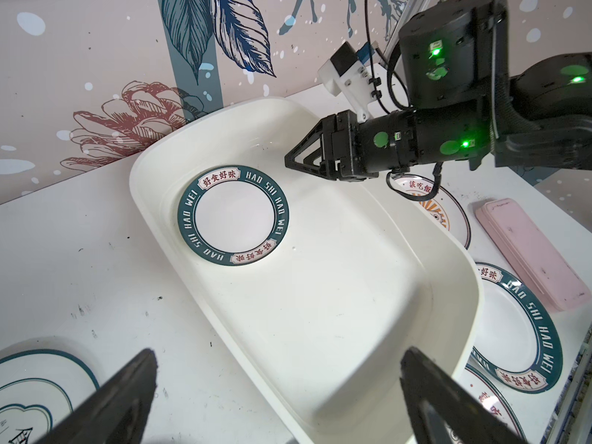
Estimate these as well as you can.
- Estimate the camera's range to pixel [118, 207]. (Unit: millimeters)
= 389
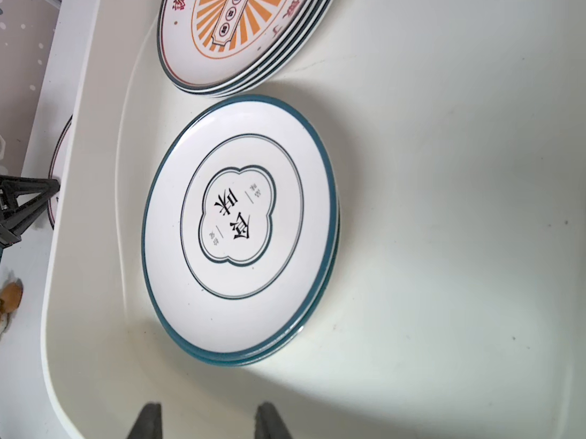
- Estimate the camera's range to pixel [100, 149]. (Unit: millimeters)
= 292
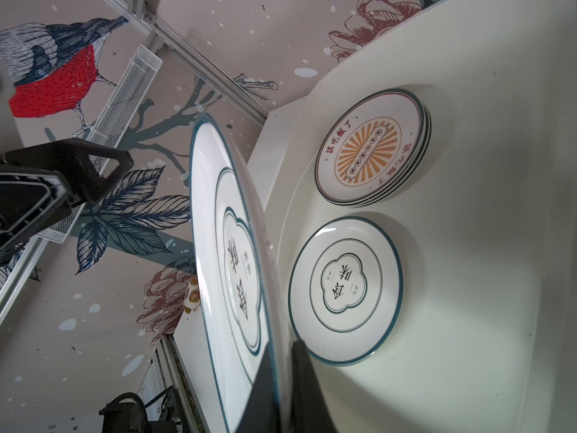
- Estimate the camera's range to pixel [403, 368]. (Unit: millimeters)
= 249
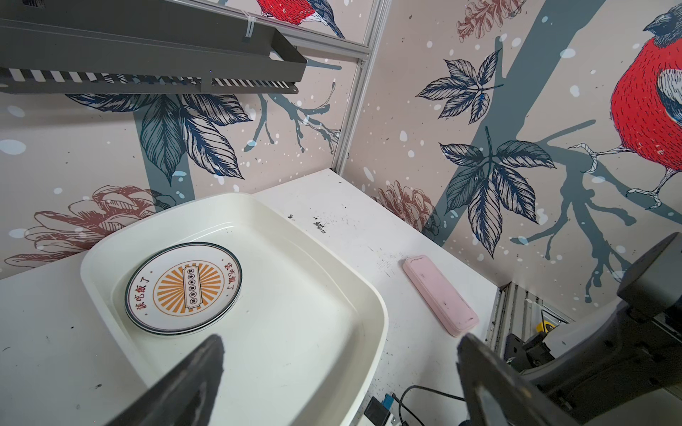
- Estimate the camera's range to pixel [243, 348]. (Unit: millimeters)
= 408
